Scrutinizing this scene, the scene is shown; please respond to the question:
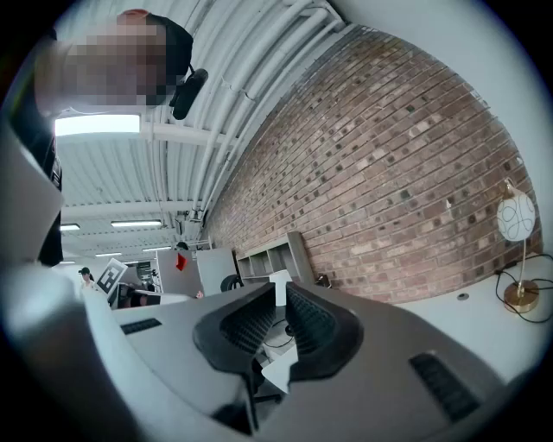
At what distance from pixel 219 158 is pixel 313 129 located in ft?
4.054

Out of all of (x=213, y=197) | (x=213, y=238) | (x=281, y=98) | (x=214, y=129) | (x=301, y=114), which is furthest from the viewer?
(x=213, y=238)

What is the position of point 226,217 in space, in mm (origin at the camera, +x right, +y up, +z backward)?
(-875, 45, -2081)

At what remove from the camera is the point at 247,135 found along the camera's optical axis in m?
1.408

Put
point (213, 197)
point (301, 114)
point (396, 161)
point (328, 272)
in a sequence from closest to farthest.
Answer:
point (396, 161)
point (328, 272)
point (301, 114)
point (213, 197)

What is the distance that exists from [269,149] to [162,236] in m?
4.463

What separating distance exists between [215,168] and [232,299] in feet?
6.386

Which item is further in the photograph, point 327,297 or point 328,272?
point 328,272

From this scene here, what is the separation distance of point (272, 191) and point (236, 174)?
890 mm

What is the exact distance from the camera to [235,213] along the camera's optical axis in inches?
71.04

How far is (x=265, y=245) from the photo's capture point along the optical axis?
3.458ft

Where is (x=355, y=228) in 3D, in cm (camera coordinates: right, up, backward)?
(41.4, -4.7, -65.8)

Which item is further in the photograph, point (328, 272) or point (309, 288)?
point (328, 272)

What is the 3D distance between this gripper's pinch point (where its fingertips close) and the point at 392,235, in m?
0.686

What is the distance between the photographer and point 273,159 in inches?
44.60

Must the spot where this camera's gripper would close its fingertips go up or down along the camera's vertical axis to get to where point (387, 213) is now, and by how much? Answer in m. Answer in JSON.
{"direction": "up", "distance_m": 0.083}

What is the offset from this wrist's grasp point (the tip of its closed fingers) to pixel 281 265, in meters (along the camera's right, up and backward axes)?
(0.020, -0.319, -0.928)

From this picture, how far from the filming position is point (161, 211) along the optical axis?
7.767ft

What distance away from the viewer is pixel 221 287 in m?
0.898

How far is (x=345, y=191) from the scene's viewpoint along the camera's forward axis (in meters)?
0.688

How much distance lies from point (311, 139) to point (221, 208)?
6.484 ft

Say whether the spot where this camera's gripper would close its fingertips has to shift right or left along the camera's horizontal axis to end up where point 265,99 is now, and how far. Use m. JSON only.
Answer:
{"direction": "left", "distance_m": 0.124}

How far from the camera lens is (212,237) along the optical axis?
9.710 feet

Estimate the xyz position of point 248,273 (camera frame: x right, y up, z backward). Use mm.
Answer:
(-350, -599, -1387)

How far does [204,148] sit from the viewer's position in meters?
1.674

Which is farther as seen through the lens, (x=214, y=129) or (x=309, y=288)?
(x=214, y=129)

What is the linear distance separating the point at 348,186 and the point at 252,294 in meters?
0.750
